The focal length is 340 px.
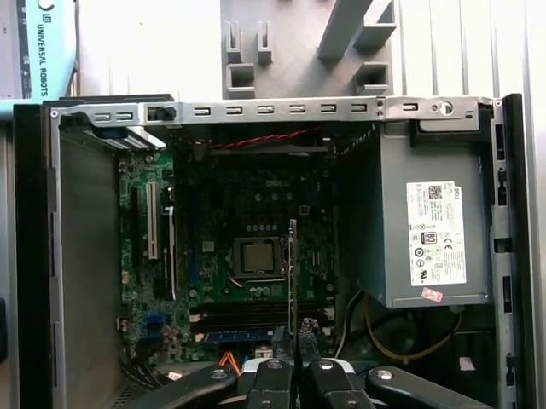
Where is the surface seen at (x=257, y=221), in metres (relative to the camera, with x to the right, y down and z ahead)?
(-0.017, 0.014, 0.386)

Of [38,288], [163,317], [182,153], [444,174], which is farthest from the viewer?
[163,317]

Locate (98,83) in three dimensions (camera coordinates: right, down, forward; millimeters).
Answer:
(-206, -149, 399)

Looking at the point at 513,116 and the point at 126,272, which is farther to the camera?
the point at 126,272

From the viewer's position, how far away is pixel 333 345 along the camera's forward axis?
388mm

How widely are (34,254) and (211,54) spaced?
0.293m

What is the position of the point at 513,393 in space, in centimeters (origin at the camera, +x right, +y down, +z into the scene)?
(17.5, 13.4, 24.3)

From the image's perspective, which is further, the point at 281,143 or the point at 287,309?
the point at 287,309

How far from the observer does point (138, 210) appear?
1.243 feet

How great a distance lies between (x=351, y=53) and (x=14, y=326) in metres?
0.515

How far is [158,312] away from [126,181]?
15.3 centimetres

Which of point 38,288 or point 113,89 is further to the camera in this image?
point 113,89

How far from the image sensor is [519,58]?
417 millimetres

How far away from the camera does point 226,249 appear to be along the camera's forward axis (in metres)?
0.387

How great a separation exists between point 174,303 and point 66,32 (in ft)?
1.061

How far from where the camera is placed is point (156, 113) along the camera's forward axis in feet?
0.762

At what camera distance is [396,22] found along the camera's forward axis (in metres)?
0.372

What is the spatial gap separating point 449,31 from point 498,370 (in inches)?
15.08

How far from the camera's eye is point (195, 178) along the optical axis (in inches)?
15.23

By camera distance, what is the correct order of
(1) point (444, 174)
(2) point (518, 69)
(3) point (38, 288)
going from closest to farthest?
(3) point (38, 288)
(1) point (444, 174)
(2) point (518, 69)

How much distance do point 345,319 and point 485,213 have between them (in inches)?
7.92

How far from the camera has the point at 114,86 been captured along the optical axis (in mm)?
400

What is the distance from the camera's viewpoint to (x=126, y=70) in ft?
1.314
